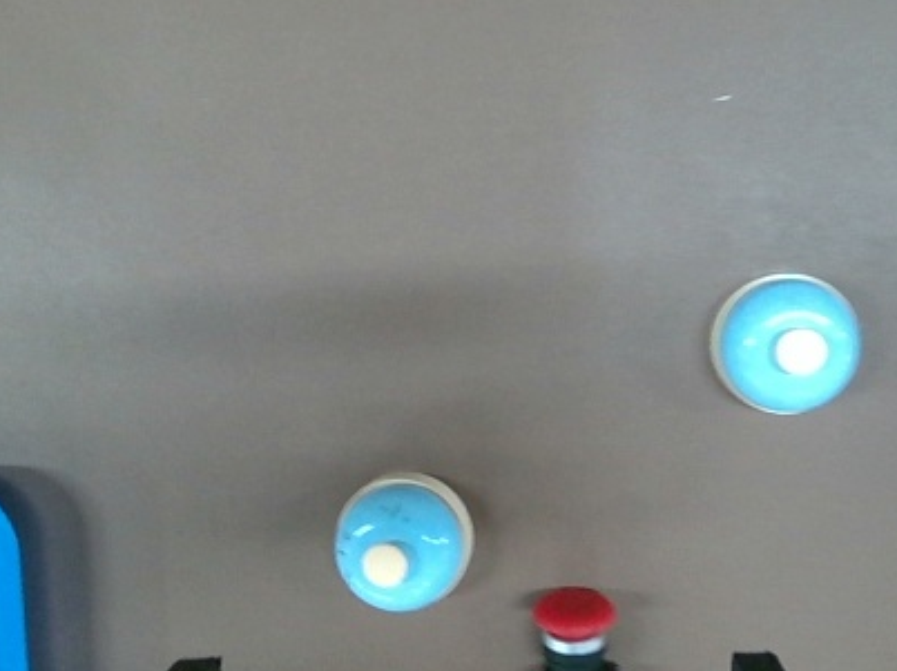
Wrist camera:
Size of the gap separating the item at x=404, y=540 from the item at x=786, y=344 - 0.131 m
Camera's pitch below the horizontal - 78°
